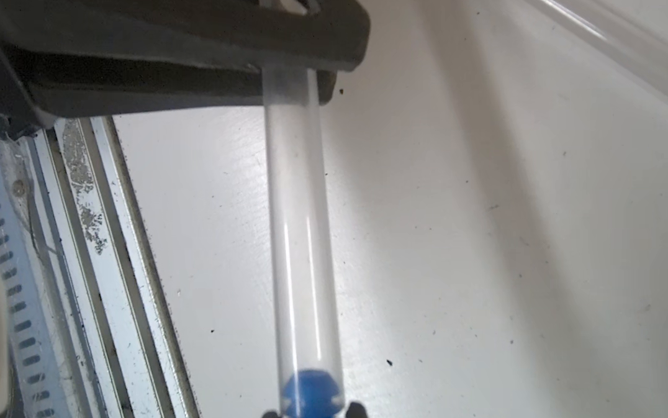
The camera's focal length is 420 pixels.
Operator: Estimate how far pixel [414, 180] lies from pixel [174, 11] in the physical scene.
Robot: 13.7 centimeters
Operator: Is the separation between pixel [555, 330] and the camera under 8 centimeters? Return a boolean.
Robot: false
Operator: hey which is further back, pixel [235, 60] or pixel [498, 290]
Robot: pixel [498, 290]
Operator: Please estimate how far pixel [498, 290] lies from pixel [235, 60].
Robot: 14.8 centimeters
Operator: What's the distance to pixel [210, 186] from the camera position?
Robot: 22.4 centimeters
Operator: Distance from pixel [96, 195] to pixel [210, 186]?
Robot: 8.1 centimeters
